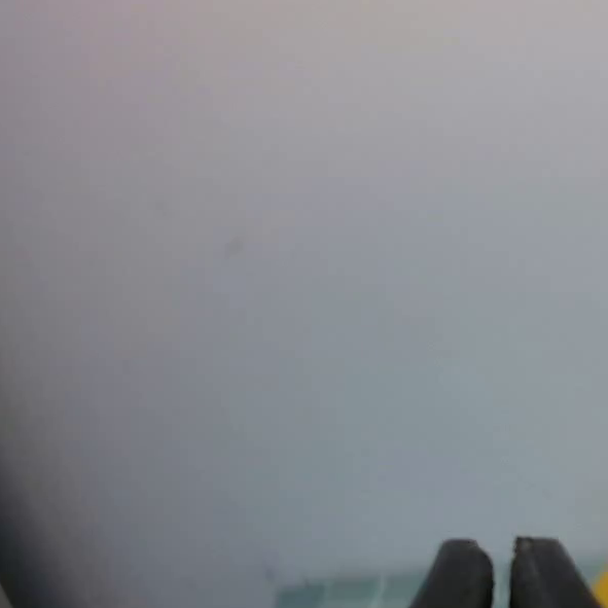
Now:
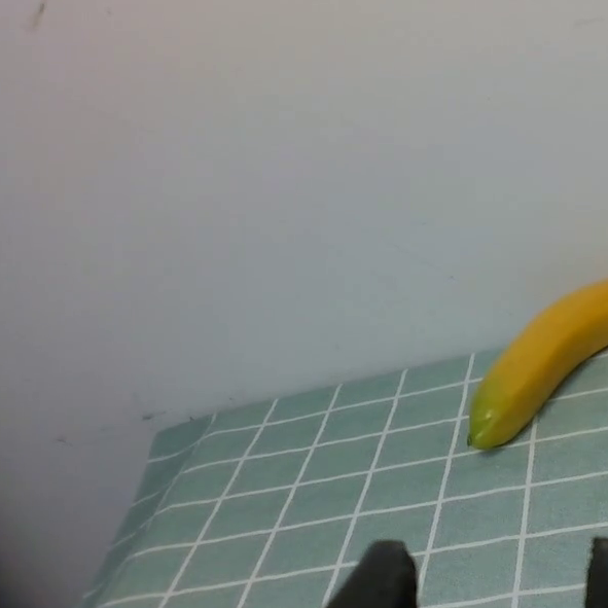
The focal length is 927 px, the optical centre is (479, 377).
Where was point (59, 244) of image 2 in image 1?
[225, 441]
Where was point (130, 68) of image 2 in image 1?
[312, 321]
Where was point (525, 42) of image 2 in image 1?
out of view
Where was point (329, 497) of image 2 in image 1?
out of view
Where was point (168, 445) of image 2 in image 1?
out of view
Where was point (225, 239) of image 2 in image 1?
[365, 452]
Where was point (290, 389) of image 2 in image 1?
[397, 572]
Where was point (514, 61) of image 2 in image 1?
out of view
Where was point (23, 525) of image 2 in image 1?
out of view
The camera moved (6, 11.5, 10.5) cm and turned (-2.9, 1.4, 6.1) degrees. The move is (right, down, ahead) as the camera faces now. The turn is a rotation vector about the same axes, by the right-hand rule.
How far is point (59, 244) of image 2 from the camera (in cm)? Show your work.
Same point in image 1: (225, 441)
Lens distortion: small
Corrected for the turn = (225, 441) rotated by (2.9, -1.4, -6.1) degrees = (207, 422)
Disparity in y = 422 - 244 = 178 px
Pixels from centre = 422 - 377 = 45 px
Depth = (focal length · move down - pixels from centre · move ahead) / disparity = (927 · 11.5 - 45 · 10.5) / 178 = (10660.5 - 472.5) / 178 = 10188 / 178 = 57.2 cm
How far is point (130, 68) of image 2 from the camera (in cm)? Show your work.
Same point in image 1: (312, 321)
Lens distortion: small
Corrected for the turn = (312, 321) rotated by (2.9, -1.4, -6.1) degrees = (280, 293)
Disparity in y = 293 - 68 = 225 px
Pixels from centre = 293 - 377 = -84 px
Depth = (focal length · move down - pixels from centre · move ahead) / disparity = (927 · 11.5 - (-84) · 10.5) / 225 = (10660.5 - (-882)) / 225 = 11542.5 / 225 = 51.3 cm
